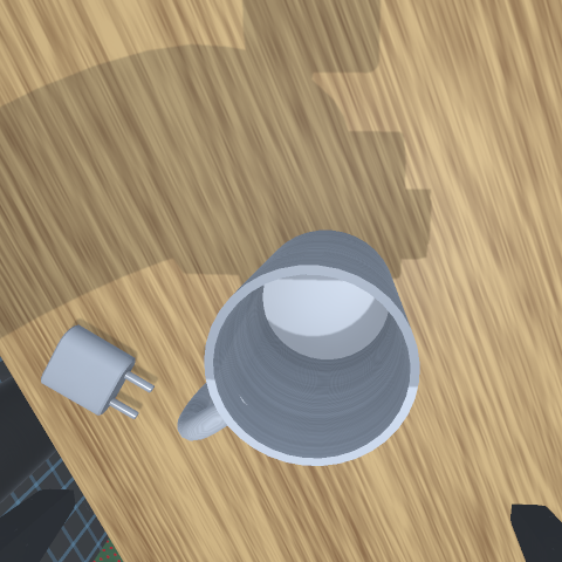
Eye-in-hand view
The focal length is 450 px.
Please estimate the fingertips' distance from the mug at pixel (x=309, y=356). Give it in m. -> 0.144
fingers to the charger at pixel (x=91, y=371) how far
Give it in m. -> 0.179
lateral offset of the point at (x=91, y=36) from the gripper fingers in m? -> left by 0.107
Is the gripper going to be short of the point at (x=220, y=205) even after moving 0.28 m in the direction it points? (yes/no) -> No
